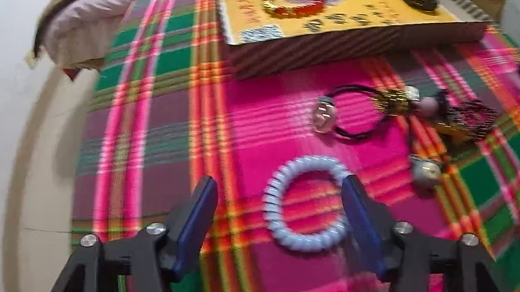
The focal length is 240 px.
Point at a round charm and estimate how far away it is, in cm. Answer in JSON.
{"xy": [324, 112], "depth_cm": 15.6}
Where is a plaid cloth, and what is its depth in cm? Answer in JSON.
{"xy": [170, 118], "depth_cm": 17.0}
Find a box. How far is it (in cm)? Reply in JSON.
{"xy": [256, 50], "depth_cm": 16.9}
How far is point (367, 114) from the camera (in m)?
0.168
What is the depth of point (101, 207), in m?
0.124
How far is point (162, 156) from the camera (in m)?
0.150
